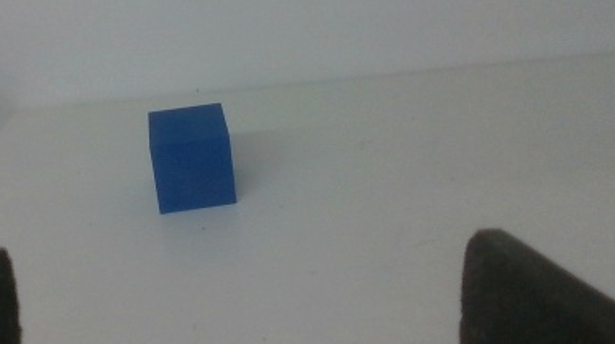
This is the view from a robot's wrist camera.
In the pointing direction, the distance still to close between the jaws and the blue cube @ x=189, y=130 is 13.5in.
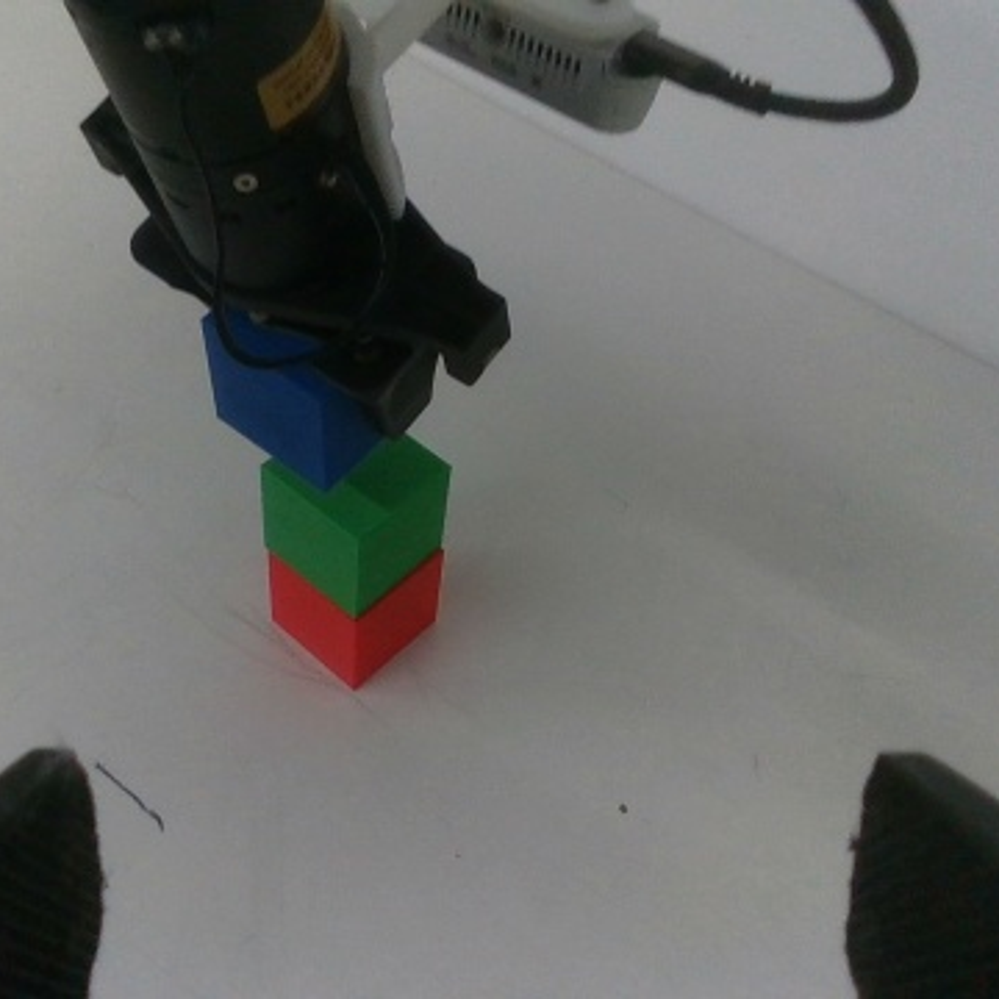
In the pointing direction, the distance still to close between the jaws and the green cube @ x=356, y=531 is 12.0in.
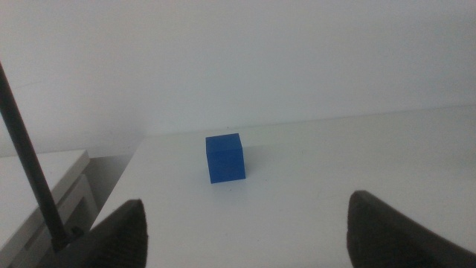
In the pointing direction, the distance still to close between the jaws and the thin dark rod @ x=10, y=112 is 10.7in.
